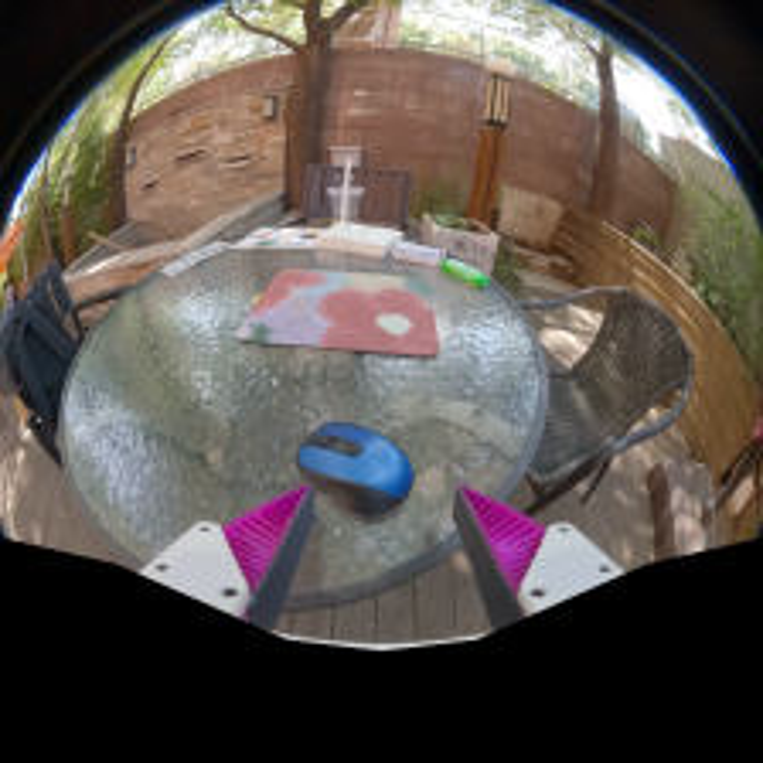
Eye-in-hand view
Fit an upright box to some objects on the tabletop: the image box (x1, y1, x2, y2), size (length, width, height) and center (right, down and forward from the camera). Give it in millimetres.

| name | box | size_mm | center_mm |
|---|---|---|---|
| blue computer mouse | [296, 422, 416, 518] | [86, 55, 30] | [-20, 67, 219] |

